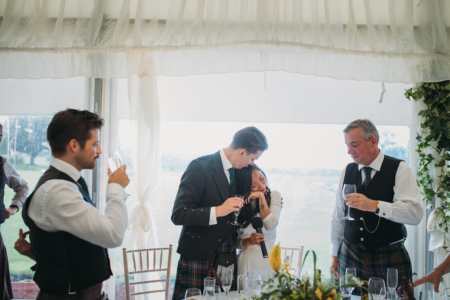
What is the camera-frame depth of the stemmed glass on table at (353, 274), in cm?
154.3
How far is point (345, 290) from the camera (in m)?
1.522
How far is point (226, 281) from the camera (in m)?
1.617
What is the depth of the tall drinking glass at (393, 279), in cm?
158.2
